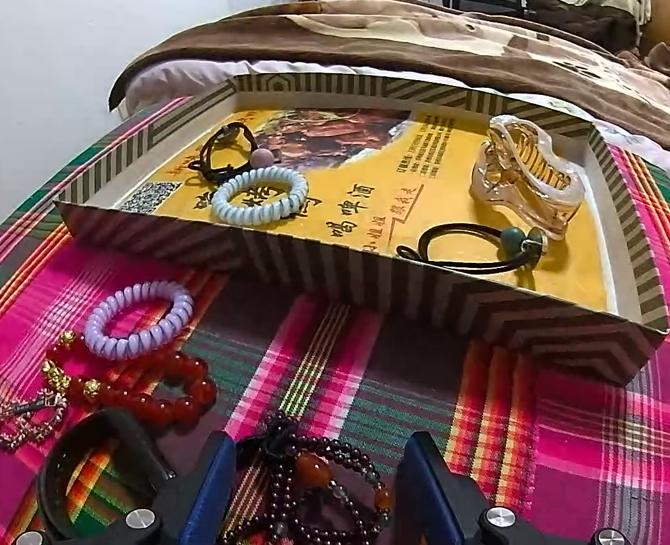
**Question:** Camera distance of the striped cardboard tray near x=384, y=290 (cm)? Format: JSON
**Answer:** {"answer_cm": 14.9}

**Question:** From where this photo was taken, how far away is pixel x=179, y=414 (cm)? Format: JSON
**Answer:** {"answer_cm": 12.7}

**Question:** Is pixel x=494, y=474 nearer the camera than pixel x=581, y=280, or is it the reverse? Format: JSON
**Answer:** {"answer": "pixel x=494, y=474"}

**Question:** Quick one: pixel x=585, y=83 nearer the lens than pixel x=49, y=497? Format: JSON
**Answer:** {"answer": false}

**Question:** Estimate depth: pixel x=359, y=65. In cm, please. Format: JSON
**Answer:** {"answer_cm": 65.0}

